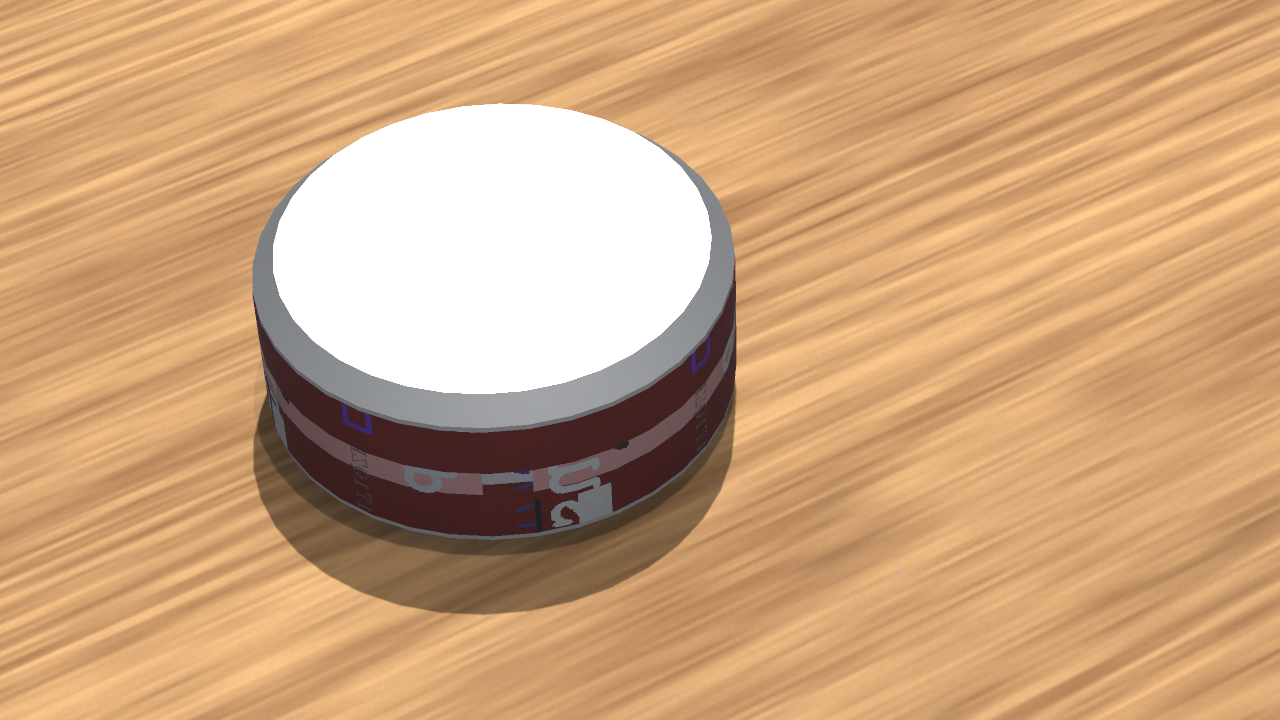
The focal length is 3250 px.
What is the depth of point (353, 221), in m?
0.574
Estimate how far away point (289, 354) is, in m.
0.554
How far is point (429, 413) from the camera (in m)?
0.541
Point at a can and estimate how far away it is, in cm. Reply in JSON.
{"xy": [497, 321], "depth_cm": 55.3}
